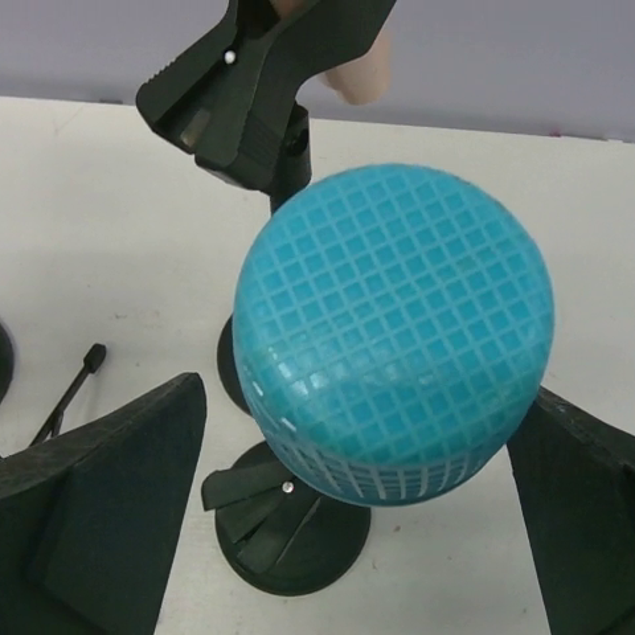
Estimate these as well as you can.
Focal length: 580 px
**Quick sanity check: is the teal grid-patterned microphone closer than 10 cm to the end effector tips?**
Yep.

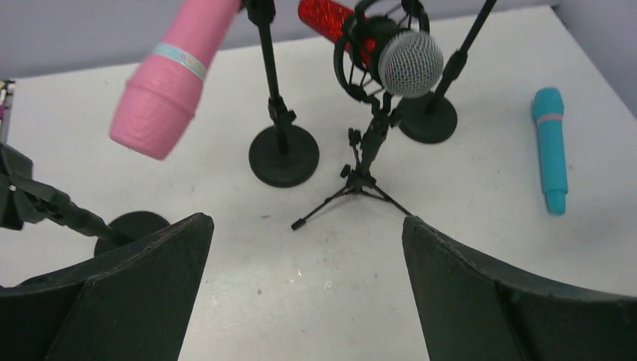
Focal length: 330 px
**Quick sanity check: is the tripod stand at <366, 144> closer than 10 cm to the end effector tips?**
Nope.

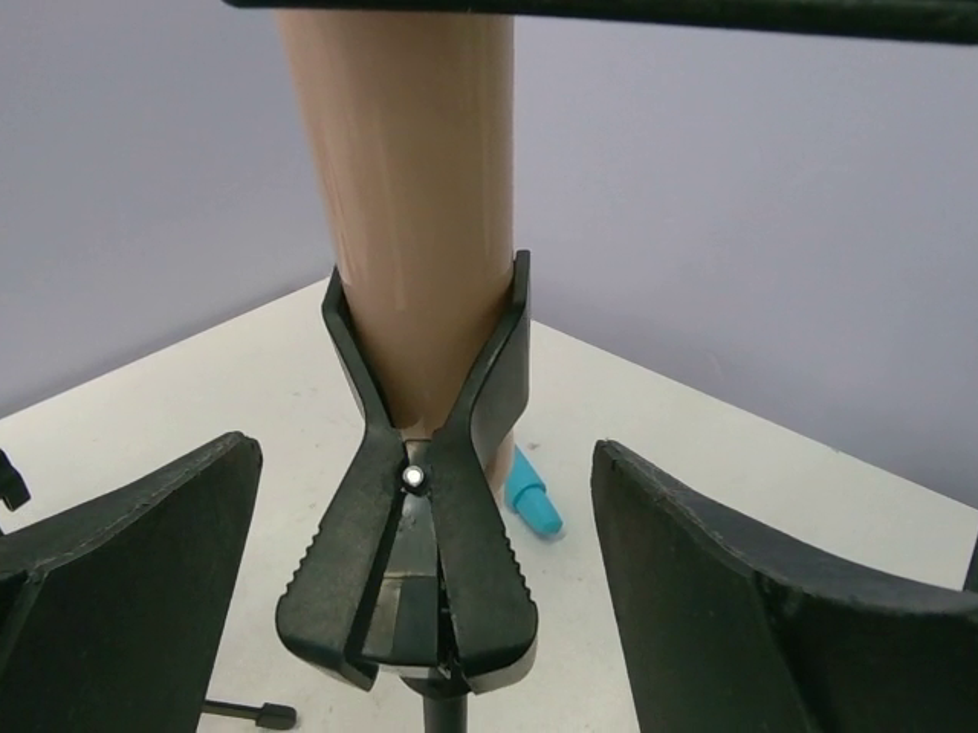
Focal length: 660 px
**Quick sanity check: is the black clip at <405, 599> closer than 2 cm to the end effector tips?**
Nope.

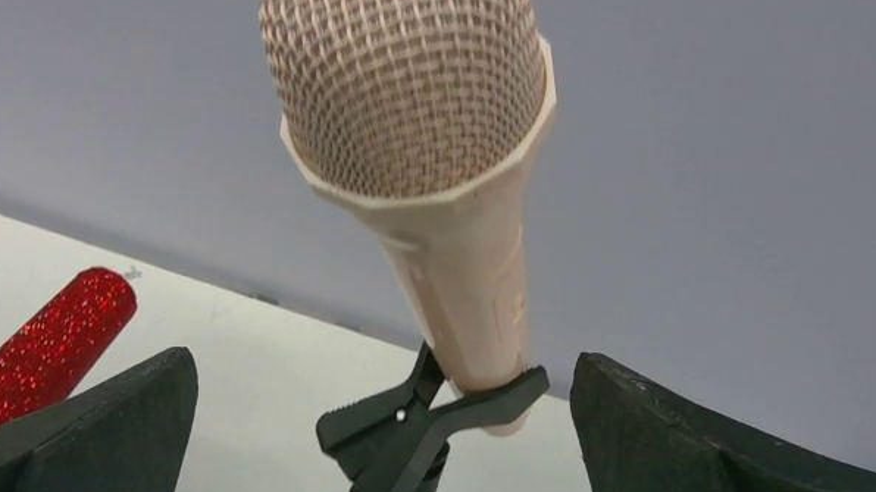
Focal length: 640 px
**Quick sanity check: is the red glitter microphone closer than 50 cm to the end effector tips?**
Yep.

